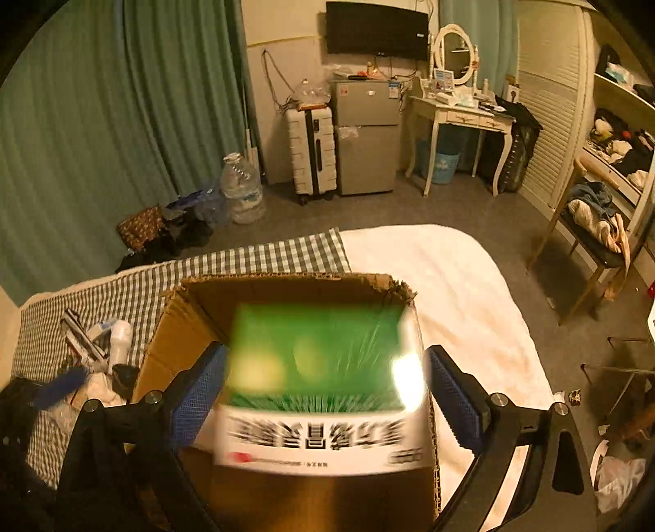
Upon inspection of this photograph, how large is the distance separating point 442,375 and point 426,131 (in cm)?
195.8

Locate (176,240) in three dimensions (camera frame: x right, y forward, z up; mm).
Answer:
(-948, 1386, 211)

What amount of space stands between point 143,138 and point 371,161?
1737 millimetres

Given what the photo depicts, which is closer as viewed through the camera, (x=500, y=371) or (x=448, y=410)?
(x=448, y=410)

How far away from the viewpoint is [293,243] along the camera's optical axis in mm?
452

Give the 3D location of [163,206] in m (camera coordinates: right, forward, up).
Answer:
(-1.363, 1.732, 0.564)

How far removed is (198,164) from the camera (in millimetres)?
1715

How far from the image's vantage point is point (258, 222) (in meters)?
1.559

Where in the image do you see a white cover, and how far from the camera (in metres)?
(450, 287), 0.376 metres

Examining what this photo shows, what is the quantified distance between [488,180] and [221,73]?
2.264 meters

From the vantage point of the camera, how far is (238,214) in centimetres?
148.3

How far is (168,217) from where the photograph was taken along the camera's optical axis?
1.577 meters

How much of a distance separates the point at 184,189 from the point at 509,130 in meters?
2.604

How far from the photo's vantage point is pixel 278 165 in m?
1.792

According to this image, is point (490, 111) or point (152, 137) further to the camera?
point (152, 137)

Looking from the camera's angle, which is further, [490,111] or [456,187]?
[456,187]

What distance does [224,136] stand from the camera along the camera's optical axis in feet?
5.236

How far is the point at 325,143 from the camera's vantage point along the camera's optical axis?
1.369 m
